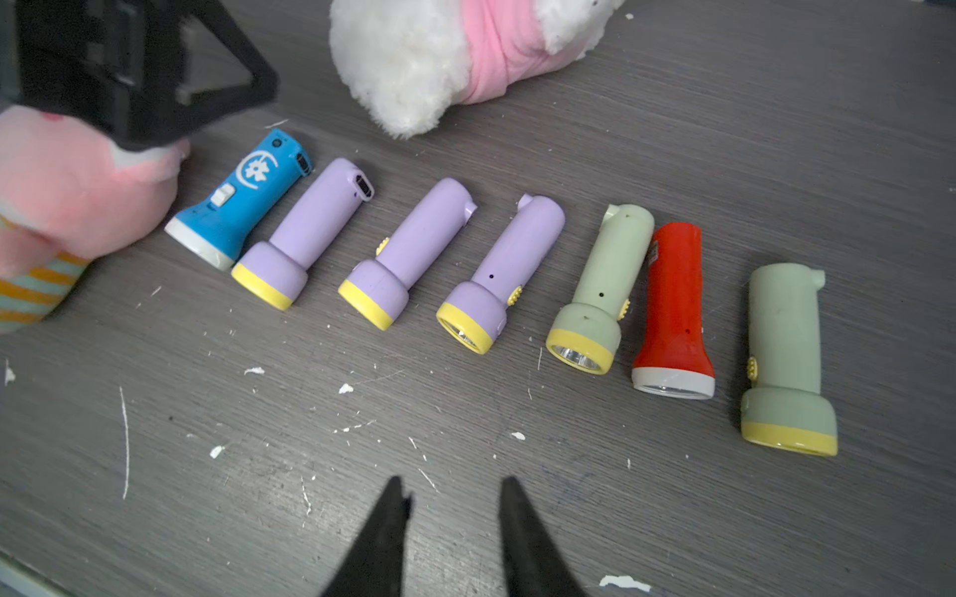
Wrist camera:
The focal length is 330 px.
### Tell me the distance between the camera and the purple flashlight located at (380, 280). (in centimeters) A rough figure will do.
23

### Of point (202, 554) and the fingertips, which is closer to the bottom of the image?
point (202, 554)

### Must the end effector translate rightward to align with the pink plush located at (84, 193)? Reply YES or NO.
NO

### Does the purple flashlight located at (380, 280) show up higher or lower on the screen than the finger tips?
higher

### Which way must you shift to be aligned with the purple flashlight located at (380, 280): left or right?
left

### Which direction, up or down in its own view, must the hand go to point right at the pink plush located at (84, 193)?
up

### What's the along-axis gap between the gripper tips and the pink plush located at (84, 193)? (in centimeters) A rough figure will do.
17

